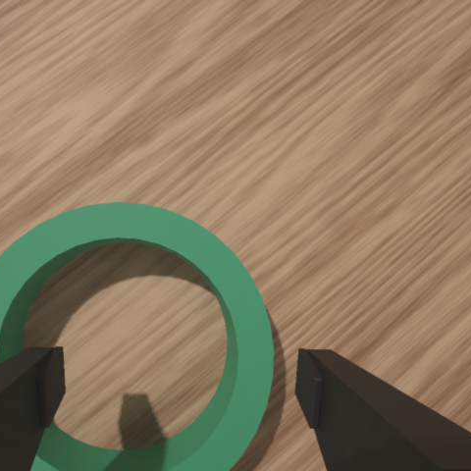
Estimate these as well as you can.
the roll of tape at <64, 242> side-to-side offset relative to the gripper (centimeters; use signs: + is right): -3.8
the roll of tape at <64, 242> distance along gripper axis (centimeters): 2.9
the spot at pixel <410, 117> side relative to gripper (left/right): right
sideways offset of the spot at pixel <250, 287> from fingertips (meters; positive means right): +0.023
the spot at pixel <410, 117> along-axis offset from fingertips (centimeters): 7.5
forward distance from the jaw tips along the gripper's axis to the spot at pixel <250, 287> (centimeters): 2.8
